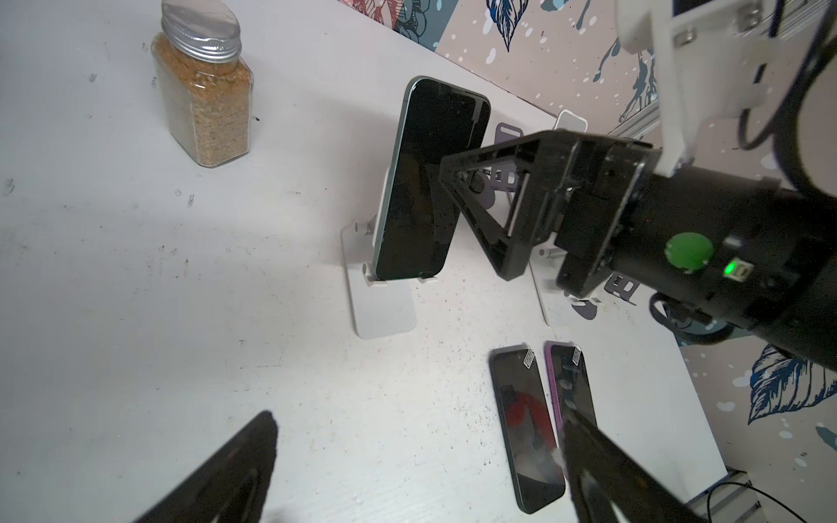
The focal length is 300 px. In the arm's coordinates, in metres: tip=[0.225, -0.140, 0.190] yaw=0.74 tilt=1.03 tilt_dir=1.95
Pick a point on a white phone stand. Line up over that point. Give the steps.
White phone stand: at (385, 312)
Where the gripper would land: (300, 419)
Error right in the picture ≈ 0.065 m
Error up in the picture ≈ 0.089 m
Picture right, in the arm's axes = (cos(yaw), sin(yaw)) = (cos(0.74), sin(0.74)) = (0.738, 0.674)
Picture up, in the arm's axes = (-sin(yaw), cos(yaw)) = (-0.674, 0.738)
Move = error right · picture right + error up · picture up = 0.065 · (0.738, 0.674) + 0.089 · (-0.674, 0.738) = (-0.012, 0.109) m
Goal = tip + move = (0.225, -0.140) + (-0.012, 0.109) = (0.213, -0.031) m
Length of the move = √((-0.012)² + 0.109²) = 0.110 m
Lined up already (within 0.02 m)? 0.110 ≥ 0.02, so no
